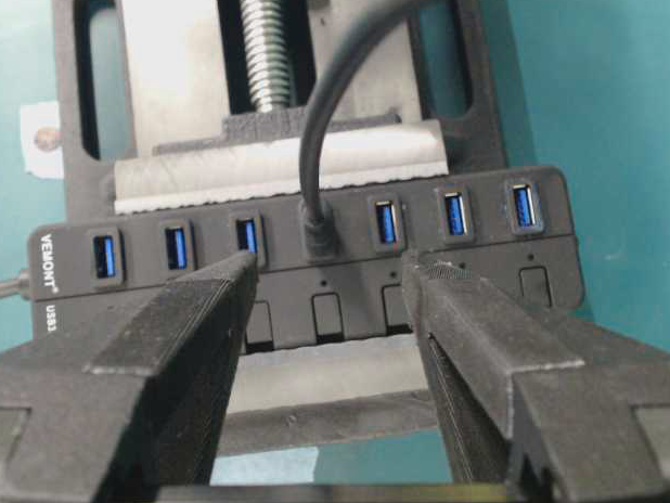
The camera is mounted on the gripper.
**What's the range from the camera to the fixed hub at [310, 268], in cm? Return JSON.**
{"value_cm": 20.8}

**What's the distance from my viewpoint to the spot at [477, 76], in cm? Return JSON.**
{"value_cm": 26.7}

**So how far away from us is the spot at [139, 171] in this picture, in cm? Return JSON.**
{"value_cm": 21.3}

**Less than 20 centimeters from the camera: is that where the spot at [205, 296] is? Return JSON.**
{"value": true}

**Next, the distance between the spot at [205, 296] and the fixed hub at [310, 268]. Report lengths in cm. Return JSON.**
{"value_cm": 8.6}

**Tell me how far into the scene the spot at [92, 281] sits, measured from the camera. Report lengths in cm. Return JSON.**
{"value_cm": 20.4}

